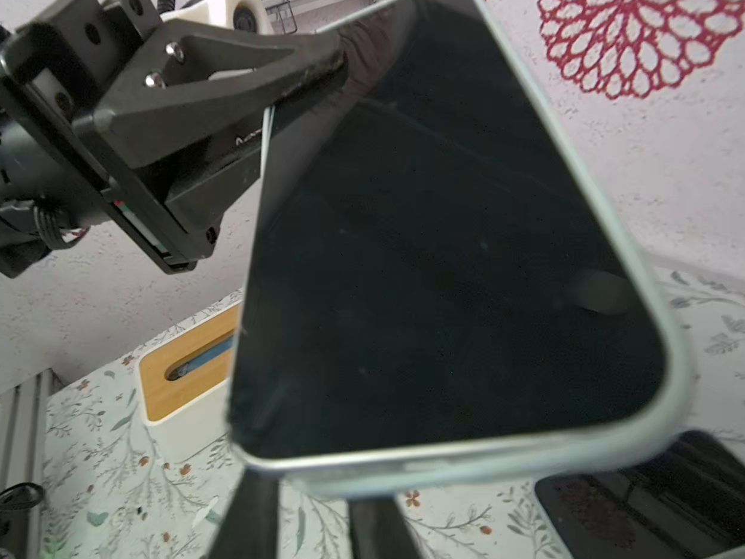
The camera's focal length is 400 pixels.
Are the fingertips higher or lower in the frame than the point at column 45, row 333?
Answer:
Lower.
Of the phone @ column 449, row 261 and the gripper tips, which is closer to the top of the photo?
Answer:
The phone @ column 449, row 261.
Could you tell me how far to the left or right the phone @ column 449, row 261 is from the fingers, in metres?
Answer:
0.024 metres right.
